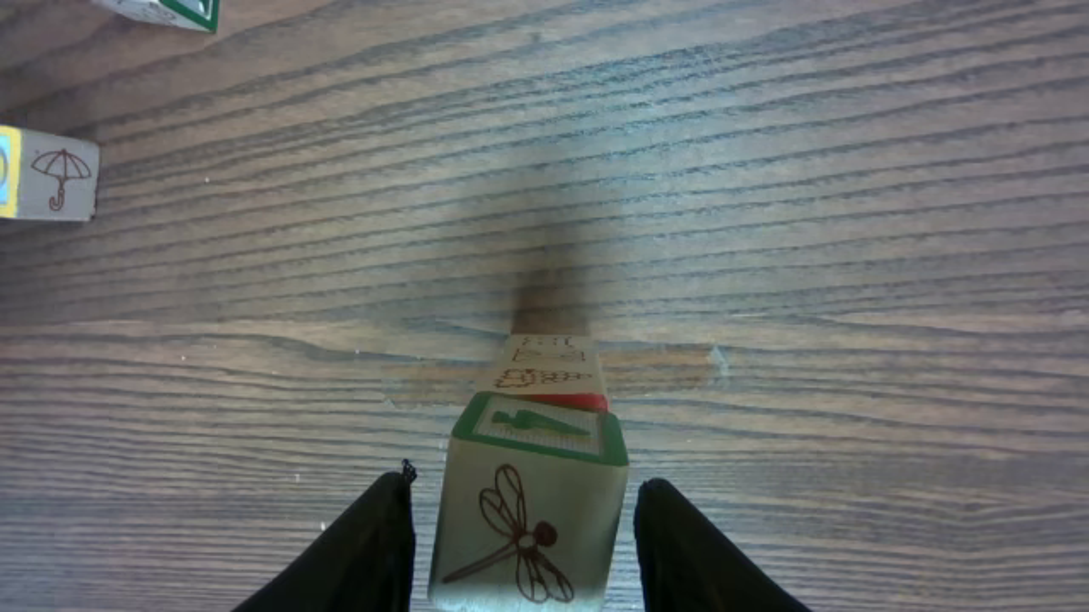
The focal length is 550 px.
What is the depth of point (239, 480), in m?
0.222
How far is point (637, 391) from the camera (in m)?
0.209
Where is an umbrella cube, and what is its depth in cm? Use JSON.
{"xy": [41, 172], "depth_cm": 18.7}
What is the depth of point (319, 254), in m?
0.209
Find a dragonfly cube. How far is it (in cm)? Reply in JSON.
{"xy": [528, 519], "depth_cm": 8.3}
